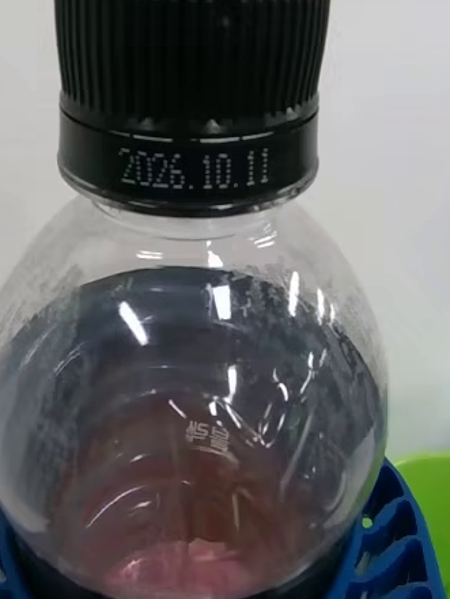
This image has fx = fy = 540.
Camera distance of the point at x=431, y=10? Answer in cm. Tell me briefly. The point at x=431, y=10 is at a depth of 31.7 cm.
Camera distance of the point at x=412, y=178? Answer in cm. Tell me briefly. The point at x=412, y=178 is at a depth of 35.7 cm.
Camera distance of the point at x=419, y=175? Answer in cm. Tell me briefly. The point at x=419, y=175 is at a depth of 35.8 cm.
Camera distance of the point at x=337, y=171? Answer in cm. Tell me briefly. The point at x=337, y=171 is at a depth of 33.3 cm.
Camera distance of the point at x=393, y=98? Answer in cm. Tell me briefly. The point at x=393, y=98 is at a depth of 32.7 cm.
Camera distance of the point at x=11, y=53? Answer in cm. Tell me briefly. The point at x=11, y=53 is at a depth of 25.3 cm.
